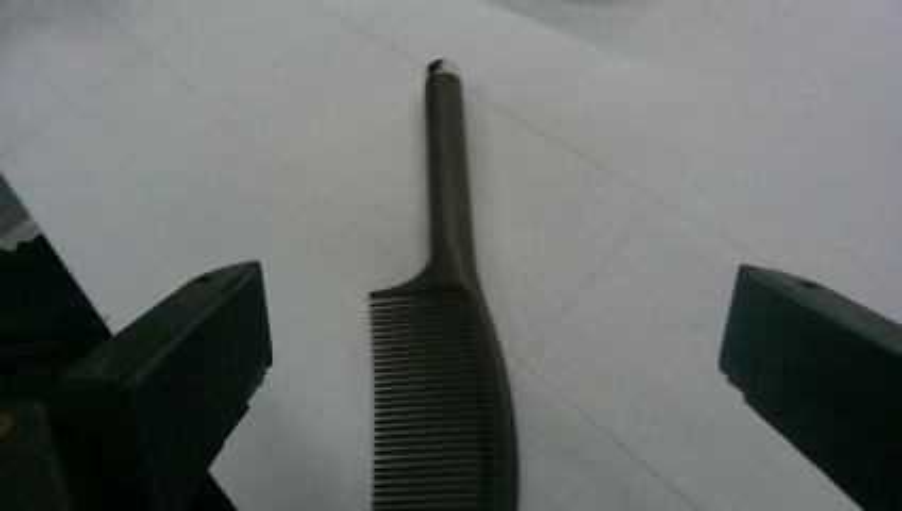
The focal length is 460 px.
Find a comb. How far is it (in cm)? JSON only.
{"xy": [445, 435], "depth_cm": 16.6}
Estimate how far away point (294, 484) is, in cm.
16.9
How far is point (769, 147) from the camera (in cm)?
20.0
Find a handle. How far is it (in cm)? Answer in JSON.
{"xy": [452, 258], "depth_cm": 18.6}
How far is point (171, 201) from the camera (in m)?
0.236
